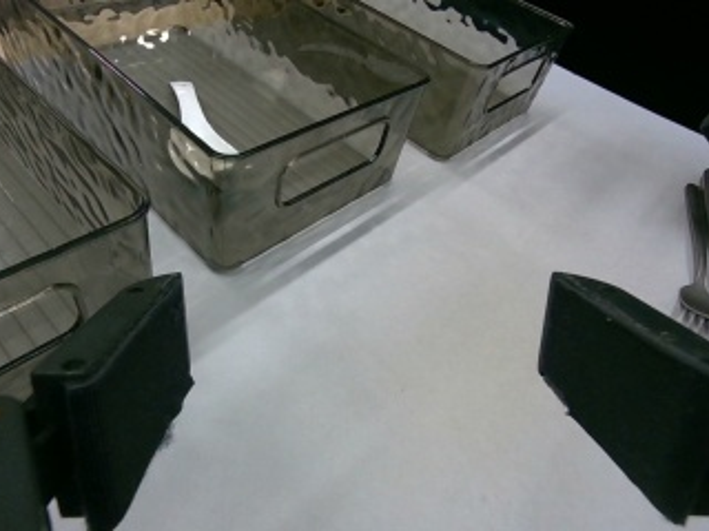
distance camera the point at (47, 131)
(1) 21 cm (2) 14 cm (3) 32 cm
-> (1) 21 cm
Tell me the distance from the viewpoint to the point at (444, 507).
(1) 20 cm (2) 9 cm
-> (1) 20 cm
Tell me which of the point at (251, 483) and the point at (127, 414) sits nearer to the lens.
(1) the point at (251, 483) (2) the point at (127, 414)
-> (2) the point at (127, 414)
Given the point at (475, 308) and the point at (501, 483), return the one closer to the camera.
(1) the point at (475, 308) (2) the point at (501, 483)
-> (2) the point at (501, 483)
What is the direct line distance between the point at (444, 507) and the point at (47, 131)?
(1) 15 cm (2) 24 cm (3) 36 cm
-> (2) 24 cm
